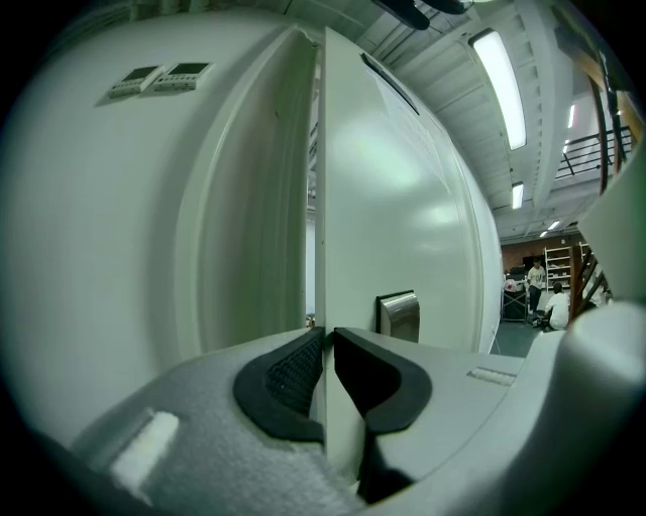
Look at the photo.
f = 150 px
- the surface at column 222, row 230 depth: 11.9 cm.
- depth to the surface at column 227, row 169: 12.3 cm.
- Euclidean the surface at column 227, row 169–the surface at column 288, row 117: 12.4 cm.
- spatial distance the surface at column 240, row 190 to the surface at column 201, row 314: 11.8 cm.
- range delta the surface at column 288, row 117 minus the surface at column 201, row 314: 6.5 cm.
